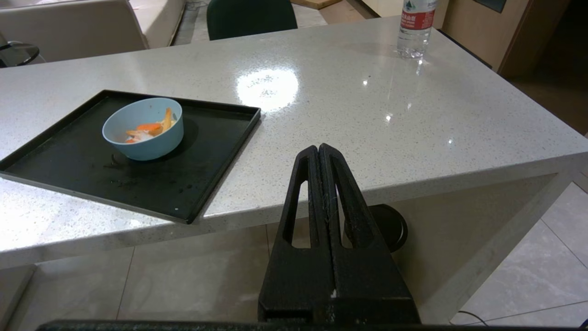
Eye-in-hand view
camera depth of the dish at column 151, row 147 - 44.2 cm
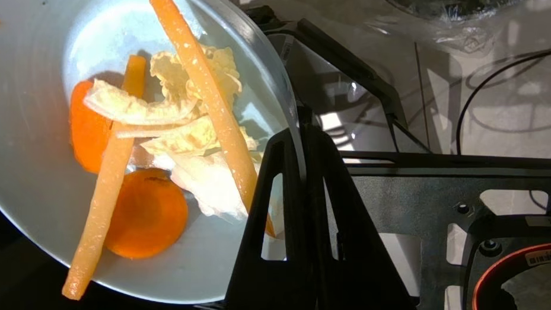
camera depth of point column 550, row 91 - 67.3 cm
